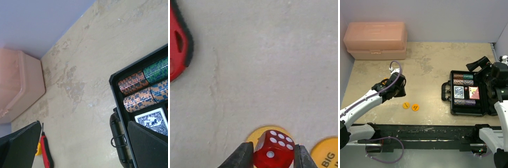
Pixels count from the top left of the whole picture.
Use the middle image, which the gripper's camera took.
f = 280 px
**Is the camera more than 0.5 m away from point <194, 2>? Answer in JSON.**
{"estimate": false}

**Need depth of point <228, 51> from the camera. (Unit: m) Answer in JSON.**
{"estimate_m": 0.242}

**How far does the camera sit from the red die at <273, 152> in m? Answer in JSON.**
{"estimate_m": 0.126}

